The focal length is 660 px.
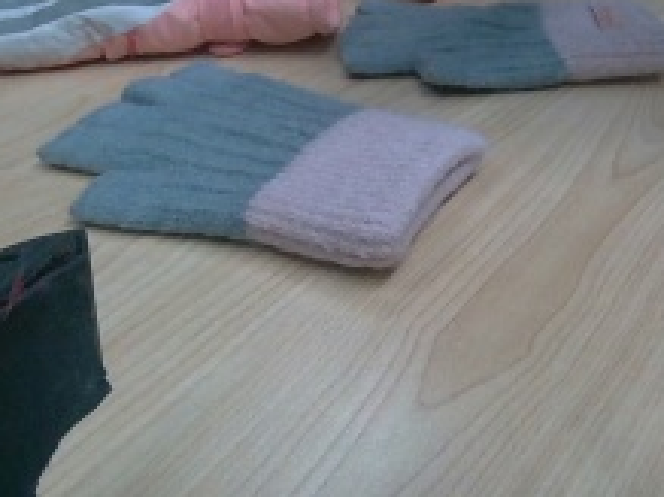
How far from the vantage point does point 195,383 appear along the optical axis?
16.8cm

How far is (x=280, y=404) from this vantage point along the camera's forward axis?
6.32 inches

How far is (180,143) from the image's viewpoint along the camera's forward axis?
0.248 metres

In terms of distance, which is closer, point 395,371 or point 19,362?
point 19,362

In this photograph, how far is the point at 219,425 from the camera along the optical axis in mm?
157

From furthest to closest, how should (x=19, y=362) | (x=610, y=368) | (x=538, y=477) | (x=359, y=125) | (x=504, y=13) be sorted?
(x=504, y=13), (x=359, y=125), (x=610, y=368), (x=538, y=477), (x=19, y=362)

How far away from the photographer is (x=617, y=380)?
0.532ft

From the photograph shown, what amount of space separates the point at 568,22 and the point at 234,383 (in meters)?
0.247

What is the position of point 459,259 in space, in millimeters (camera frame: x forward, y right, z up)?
(202, 39, -3)

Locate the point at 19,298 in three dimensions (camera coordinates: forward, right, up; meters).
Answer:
(0.075, -0.035, -0.006)

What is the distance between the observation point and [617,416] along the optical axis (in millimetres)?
153

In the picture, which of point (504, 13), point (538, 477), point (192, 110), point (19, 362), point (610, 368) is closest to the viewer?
point (19, 362)

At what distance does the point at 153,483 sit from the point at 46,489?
0.076 feet

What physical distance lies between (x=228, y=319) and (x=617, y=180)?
14.6cm

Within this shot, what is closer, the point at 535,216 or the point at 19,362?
the point at 19,362

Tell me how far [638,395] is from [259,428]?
9.2cm

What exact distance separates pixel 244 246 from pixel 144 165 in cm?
5.8

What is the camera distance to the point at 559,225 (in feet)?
0.700

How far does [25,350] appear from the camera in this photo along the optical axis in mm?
76

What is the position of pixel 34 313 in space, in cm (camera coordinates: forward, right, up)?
(7.7, -3.5, -0.8)

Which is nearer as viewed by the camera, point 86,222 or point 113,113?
point 86,222

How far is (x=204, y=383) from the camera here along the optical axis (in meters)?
0.168

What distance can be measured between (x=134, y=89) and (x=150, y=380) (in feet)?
0.517
